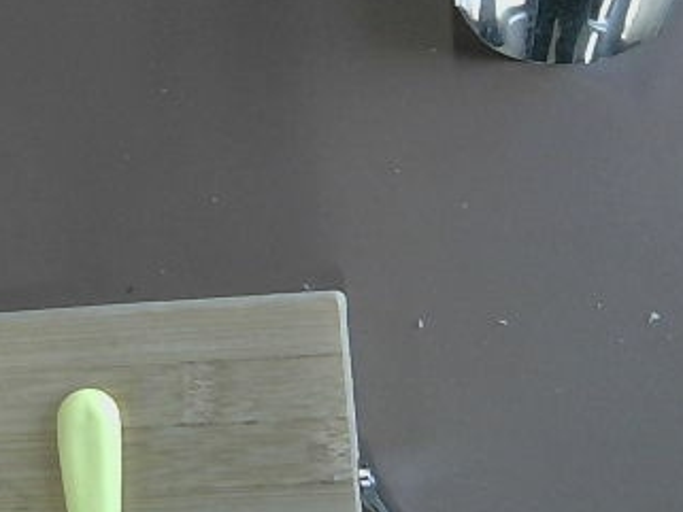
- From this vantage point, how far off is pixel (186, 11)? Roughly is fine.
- Approximately 35cm
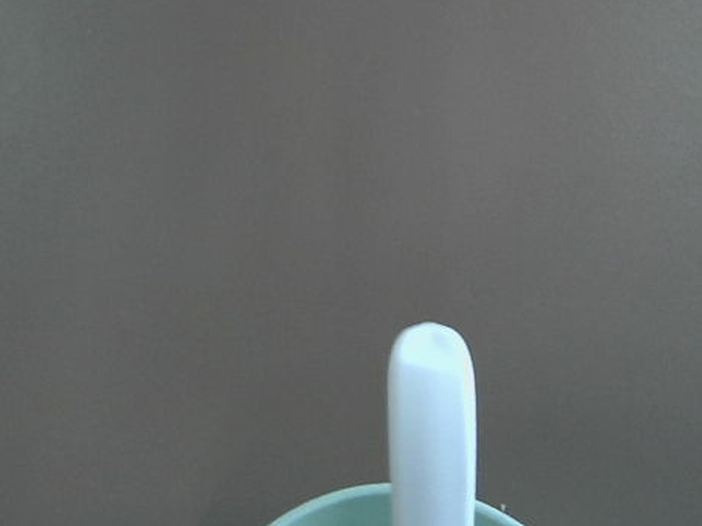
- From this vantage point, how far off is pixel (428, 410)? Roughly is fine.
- Approximately 14cm
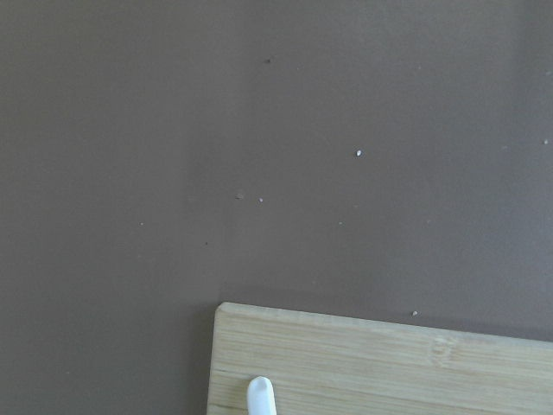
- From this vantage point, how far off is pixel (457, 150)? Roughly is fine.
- Approximately 26cm
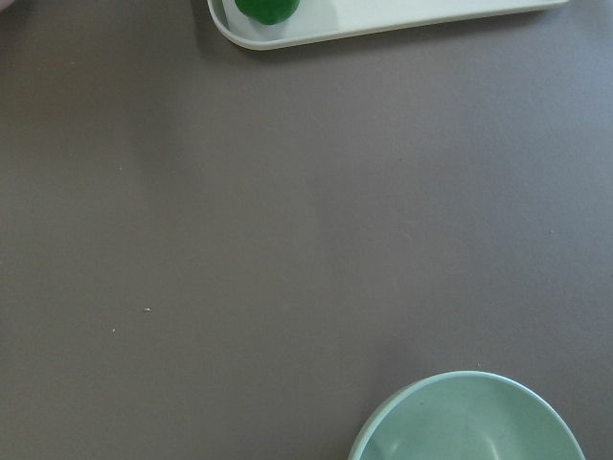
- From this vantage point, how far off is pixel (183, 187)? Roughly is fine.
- Approximately 29cm
